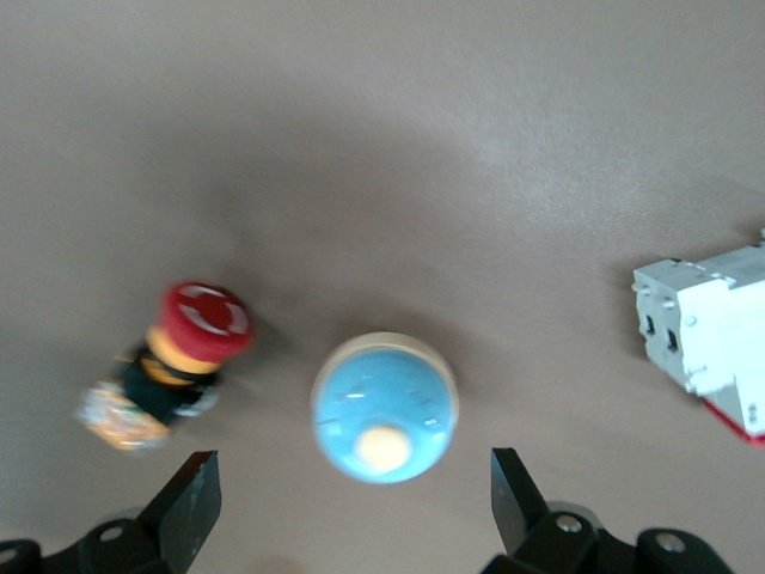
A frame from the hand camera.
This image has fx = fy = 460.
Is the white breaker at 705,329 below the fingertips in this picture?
No.

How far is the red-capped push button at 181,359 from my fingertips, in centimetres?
7.9cm.

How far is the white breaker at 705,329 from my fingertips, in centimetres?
13.3cm.

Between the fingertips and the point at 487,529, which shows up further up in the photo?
The fingertips.

